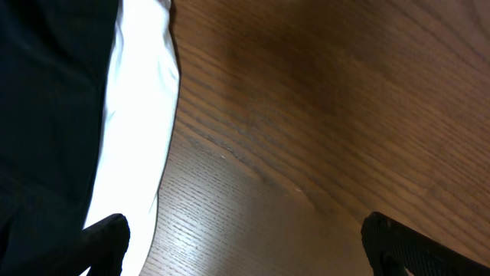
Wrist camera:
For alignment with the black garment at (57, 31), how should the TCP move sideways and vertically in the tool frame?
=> 6.1 inches left, then 2.4 inches up
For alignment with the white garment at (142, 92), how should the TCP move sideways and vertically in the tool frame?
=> 3.6 inches left, then 0.5 inches up
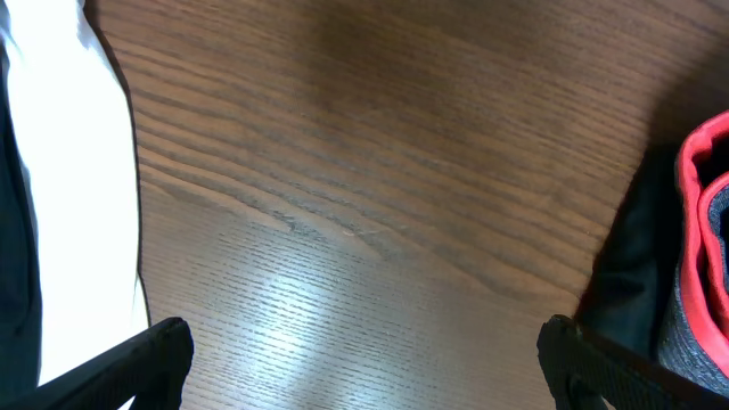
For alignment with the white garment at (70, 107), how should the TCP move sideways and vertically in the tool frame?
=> 6.6 inches left, then 1.2 inches up
